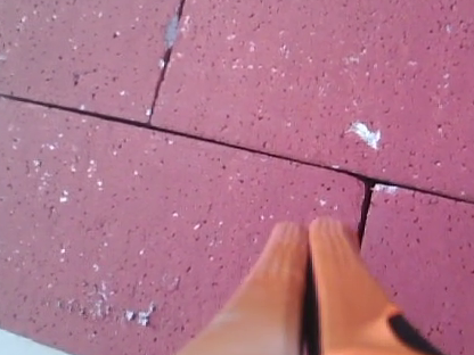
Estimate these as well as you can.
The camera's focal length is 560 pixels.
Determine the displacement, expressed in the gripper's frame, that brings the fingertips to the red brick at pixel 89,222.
left 118 mm, down 88 mm and forward 163 mm
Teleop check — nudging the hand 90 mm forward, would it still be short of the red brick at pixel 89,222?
yep
